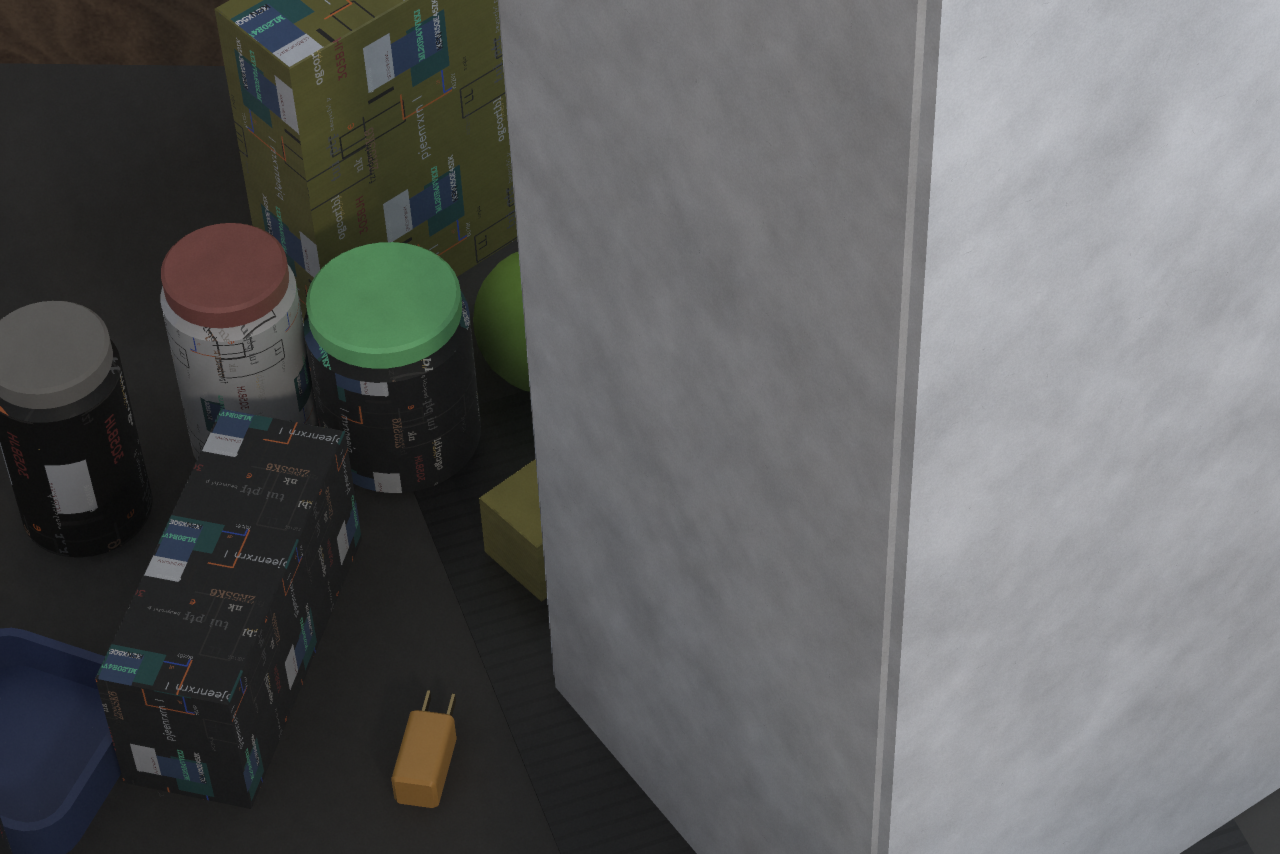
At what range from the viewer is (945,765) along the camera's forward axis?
4.018ft

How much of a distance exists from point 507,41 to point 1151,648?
376 mm

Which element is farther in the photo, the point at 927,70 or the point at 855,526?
the point at 855,526

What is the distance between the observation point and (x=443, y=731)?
146.9 cm

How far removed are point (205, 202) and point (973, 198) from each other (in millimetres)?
860

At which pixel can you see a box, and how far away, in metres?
(371,126), 1.576 metres

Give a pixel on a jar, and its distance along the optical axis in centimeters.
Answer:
(235, 328), 151.4 centimeters

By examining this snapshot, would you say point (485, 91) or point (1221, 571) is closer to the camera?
point (1221, 571)

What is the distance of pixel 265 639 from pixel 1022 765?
1.268 ft

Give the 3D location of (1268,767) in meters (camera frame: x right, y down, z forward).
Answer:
(0.301, 0.163, 1.434)

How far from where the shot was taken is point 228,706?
4.606 ft

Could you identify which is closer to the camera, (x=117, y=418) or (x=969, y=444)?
(x=969, y=444)

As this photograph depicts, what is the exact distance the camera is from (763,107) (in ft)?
3.348

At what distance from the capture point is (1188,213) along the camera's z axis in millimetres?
1061

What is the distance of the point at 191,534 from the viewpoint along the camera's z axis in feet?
4.825

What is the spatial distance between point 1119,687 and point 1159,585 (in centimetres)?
6.1

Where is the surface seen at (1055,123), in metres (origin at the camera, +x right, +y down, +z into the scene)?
(0.135, -0.099, 0.975)

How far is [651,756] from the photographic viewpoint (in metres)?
1.434

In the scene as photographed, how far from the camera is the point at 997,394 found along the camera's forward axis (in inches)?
41.80
